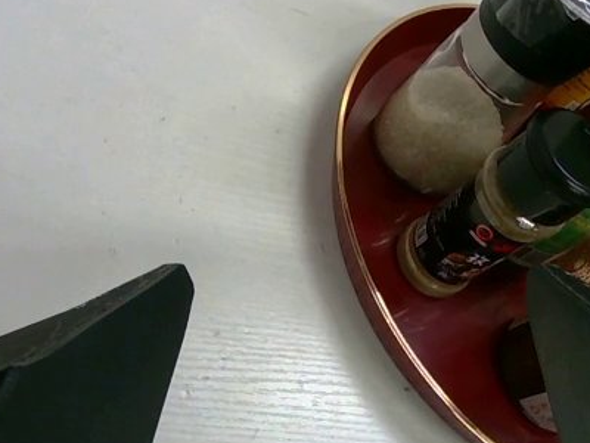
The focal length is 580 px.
With a tolerance of 3cm, is the gripper pointed at the black-lidded jar at pixel <556, 172>? Reply YES or NO.
Answer:
NO
How far is the tray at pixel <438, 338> from the end effector fingertips (cm)?
Answer:
13.2cm
So how far away from us is the black-lidded jar at pixel <556, 172> in this picture (cm)?
Answer:
19.5cm
